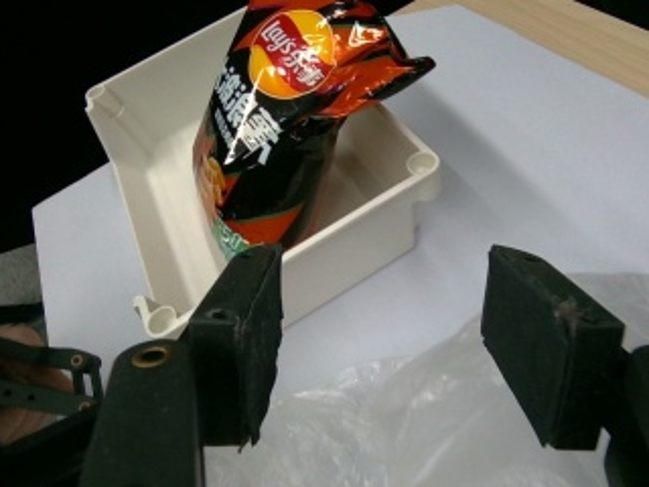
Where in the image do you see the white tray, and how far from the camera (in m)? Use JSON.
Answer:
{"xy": [372, 218], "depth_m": 0.259}

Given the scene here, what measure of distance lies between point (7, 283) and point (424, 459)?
1569 mm

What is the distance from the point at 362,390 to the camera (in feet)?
0.910

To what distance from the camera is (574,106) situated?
0.352 meters

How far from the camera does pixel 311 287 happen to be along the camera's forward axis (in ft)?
0.943

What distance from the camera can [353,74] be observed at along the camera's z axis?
0.783 ft

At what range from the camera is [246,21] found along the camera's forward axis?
11.85 inches

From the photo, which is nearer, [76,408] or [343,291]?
[76,408]

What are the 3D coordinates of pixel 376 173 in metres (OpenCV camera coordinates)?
(0.041, -0.055, 0.347)

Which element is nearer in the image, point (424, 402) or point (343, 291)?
point (424, 402)

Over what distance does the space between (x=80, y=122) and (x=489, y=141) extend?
1.019 m

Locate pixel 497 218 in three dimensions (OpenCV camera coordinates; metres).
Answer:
(0.127, -0.018, 0.317)

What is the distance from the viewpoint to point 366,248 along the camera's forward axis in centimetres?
28.4

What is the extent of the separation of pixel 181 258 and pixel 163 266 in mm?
26

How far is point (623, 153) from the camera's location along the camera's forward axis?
1.033 ft

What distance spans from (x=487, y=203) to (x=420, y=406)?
0.157 metres

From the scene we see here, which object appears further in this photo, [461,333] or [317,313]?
[317,313]

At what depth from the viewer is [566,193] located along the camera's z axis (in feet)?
1.020
